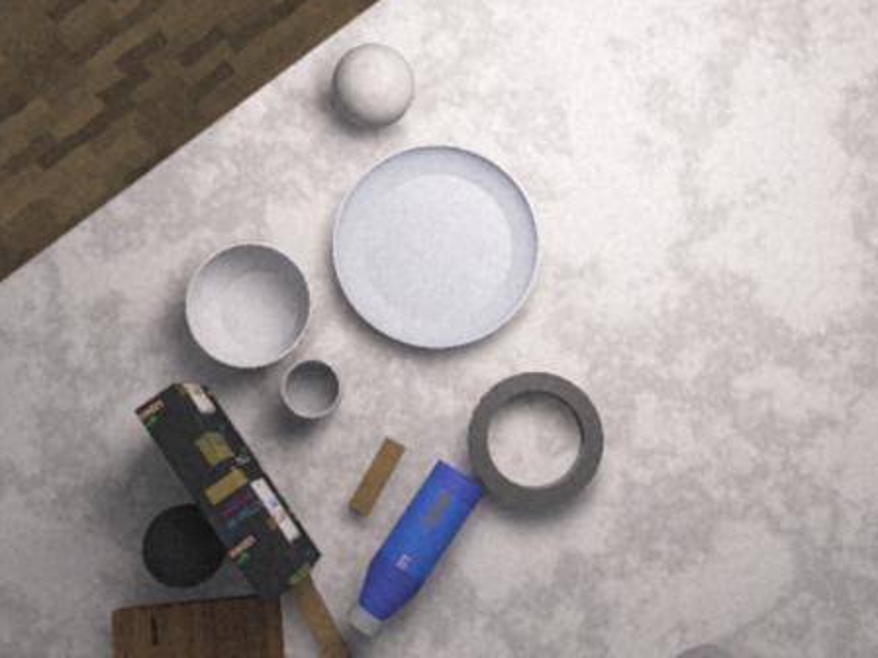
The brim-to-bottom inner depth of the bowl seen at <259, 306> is 40 mm.
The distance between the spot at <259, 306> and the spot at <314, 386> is 80 mm.
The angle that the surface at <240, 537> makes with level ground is 0°.
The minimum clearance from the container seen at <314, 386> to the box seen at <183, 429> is 49 mm.
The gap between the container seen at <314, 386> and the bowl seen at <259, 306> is 9 mm.
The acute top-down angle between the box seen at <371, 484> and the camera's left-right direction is 61°.
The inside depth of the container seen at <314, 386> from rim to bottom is 35 mm.
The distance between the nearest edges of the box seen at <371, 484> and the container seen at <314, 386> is 46 mm.
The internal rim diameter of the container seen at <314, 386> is 42 mm.
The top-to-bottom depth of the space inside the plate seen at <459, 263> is 18 mm.
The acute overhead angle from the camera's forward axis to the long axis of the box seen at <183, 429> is 40°.
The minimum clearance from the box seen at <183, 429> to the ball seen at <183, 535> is 11 mm.
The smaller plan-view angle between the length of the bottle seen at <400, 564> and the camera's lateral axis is 56°.
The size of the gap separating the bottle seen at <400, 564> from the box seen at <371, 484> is 22 mm.
